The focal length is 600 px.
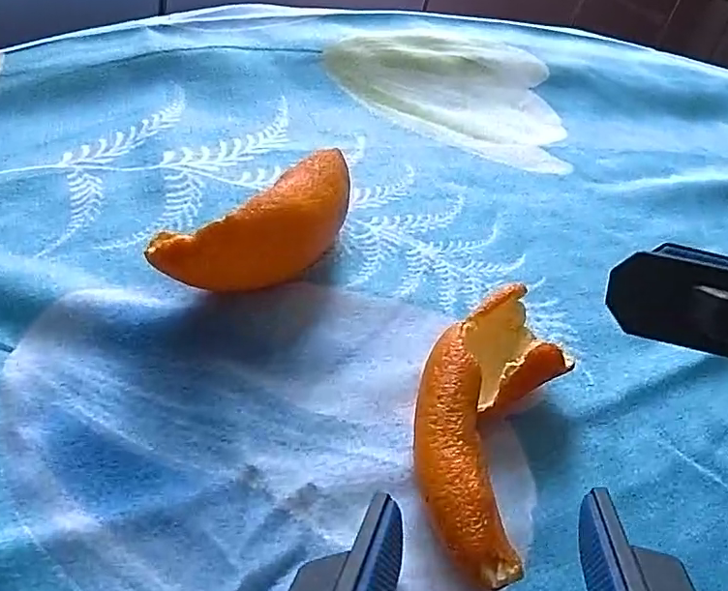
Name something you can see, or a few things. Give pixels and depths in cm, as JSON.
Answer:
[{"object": "blue cloth", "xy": [0, 507], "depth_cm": 11.5}, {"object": "curled peel", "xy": [470, 434], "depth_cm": 13.2}]

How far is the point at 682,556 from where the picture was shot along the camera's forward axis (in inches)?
5.18

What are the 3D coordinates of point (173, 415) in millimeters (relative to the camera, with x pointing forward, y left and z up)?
(142, 48, -28)

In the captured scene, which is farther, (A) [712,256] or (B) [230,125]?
(B) [230,125]

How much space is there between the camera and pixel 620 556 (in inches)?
3.38

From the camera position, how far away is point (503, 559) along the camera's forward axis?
4.57 inches

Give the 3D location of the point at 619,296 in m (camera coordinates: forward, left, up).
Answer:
(0.120, -0.054, 0.000)

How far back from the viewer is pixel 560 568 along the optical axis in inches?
4.99

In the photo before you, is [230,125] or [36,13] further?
[36,13]

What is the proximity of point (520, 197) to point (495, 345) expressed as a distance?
0.344 ft

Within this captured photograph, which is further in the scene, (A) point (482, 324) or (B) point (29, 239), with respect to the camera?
(B) point (29, 239)

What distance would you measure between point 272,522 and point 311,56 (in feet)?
0.75

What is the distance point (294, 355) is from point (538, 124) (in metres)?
0.20

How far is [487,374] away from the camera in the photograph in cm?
14.8

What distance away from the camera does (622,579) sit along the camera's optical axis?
80 millimetres

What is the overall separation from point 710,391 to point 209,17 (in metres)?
0.29

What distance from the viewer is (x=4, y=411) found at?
0.433 feet

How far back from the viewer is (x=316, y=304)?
0.17m
